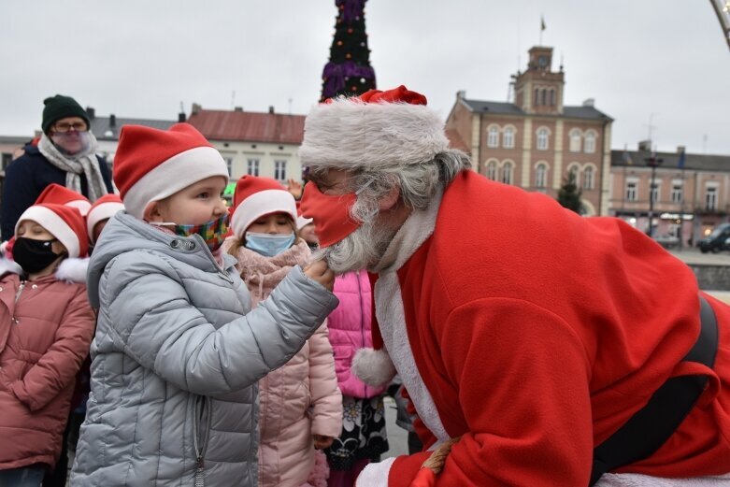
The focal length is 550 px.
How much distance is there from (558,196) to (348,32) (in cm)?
3758

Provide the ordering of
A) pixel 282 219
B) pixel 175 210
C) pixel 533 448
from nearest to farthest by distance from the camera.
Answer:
pixel 533 448 < pixel 175 210 < pixel 282 219

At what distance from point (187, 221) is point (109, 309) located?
0.44m

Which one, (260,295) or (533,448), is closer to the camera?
(533,448)

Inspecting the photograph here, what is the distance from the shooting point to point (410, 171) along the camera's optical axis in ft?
4.91

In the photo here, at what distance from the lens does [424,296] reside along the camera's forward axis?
1.42 meters

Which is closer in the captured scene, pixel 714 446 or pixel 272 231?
pixel 714 446

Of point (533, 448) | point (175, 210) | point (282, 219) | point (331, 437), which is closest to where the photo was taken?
point (533, 448)

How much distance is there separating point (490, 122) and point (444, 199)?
50.6 m

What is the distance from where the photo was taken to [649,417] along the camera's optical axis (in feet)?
4.52

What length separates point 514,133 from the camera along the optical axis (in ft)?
164

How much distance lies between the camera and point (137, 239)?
197cm

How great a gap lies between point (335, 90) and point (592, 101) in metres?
55.3

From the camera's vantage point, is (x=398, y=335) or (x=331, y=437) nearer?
(x=398, y=335)

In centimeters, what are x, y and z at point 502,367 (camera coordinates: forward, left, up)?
(122, -30, -27)

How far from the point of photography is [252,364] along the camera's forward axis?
170 cm

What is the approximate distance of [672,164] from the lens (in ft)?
181

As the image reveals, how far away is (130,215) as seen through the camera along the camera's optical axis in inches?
83.9

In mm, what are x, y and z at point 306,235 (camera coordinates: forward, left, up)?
(4297, 456, 65)

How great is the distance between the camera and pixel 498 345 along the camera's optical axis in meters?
1.22

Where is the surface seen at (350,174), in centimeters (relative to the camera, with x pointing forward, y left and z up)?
(157, 4, 20)

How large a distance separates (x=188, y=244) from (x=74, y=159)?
2722 mm

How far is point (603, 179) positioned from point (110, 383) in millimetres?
54832
